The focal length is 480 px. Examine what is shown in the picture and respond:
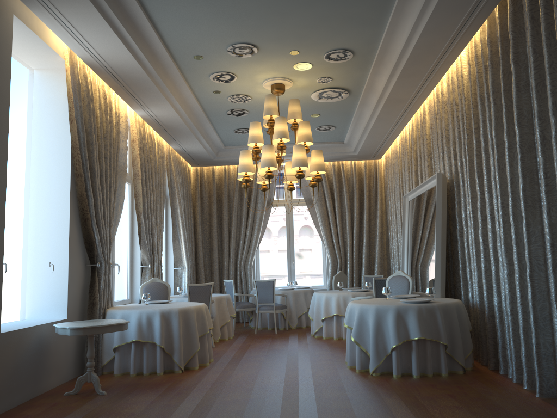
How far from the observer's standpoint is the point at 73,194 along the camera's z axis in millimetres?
6341

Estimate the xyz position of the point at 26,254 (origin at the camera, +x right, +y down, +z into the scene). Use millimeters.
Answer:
(-3221, 580, 6162)

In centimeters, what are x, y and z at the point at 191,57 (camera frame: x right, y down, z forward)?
(-123, -215, 684)

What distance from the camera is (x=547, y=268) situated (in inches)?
187

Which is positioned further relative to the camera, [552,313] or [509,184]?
[509,184]

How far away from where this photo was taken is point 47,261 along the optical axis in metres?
6.14

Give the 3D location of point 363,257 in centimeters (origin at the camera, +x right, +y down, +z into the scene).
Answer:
(215, 123, 1224)

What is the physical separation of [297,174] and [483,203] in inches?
101

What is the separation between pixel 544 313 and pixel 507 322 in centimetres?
85

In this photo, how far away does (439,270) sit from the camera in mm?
6856

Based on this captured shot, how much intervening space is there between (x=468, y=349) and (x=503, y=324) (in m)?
0.61

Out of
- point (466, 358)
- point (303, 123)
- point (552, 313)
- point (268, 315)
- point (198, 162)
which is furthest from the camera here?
point (198, 162)

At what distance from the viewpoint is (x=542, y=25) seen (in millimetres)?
4457

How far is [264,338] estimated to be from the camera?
9178mm

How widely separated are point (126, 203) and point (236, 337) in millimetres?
3345

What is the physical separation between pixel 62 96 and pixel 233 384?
170 inches

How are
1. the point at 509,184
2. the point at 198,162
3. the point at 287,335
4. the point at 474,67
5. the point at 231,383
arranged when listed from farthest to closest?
the point at 198,162, the point at 287,335, the point at 474,67, the point at 231,383, the point at 509,184

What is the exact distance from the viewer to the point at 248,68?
23.9 feet

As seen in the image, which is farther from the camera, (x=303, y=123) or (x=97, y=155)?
(x=303, y=123)

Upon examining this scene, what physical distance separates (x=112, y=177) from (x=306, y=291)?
17.6 ft

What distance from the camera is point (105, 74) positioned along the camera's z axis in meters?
6.71

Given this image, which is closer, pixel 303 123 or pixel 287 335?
pixel 303 123

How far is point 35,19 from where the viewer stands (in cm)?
554
